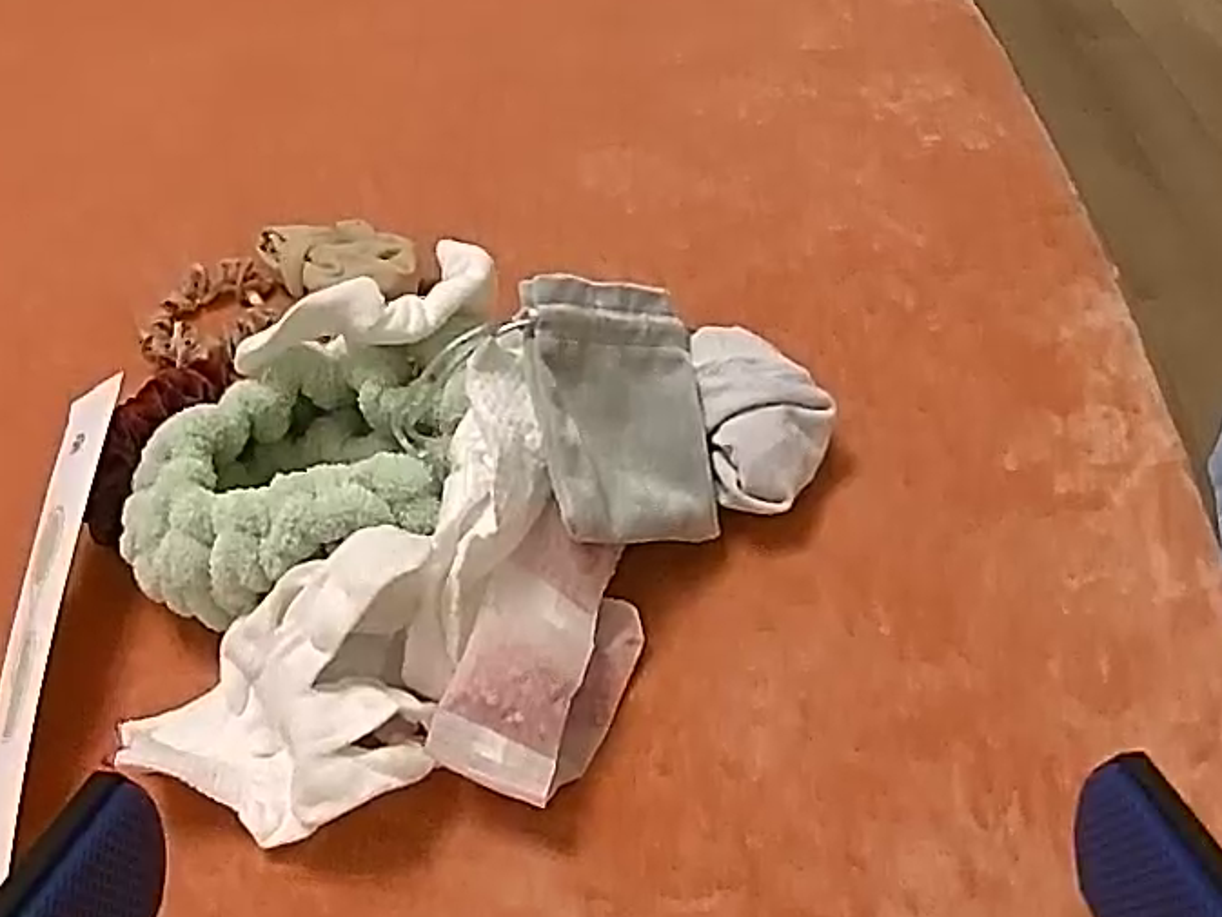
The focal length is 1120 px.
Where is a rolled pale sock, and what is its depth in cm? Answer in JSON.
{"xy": [761, 427], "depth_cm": 40.1}
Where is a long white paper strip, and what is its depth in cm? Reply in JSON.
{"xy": [33, 607], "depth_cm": 39.3}
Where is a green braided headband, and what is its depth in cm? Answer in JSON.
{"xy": [246, 498], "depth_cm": 37.0}
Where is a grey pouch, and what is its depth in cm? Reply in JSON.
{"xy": [620, 427], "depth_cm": 39.3}
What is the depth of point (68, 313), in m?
0.557
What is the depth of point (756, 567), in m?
0.403
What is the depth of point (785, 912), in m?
0.315
